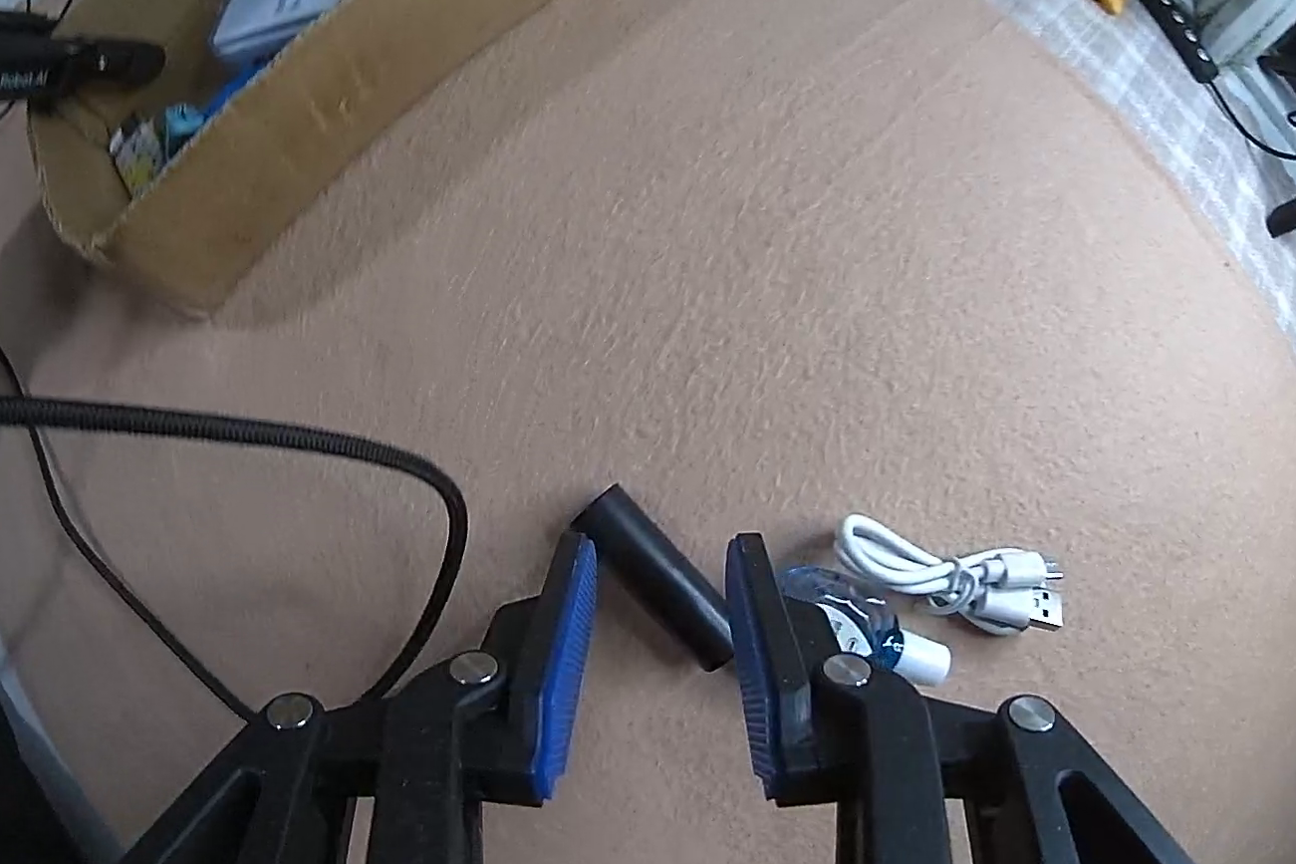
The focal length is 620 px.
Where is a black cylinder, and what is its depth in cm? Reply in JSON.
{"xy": [655, 580], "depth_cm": 14.3}
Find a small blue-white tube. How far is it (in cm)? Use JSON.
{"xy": [895, 648], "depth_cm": 14.1}
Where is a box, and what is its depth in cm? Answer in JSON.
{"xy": [415, 31], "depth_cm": 15.1}
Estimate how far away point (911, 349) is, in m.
0.17
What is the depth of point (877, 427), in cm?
16.7
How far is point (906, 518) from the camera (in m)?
0.16
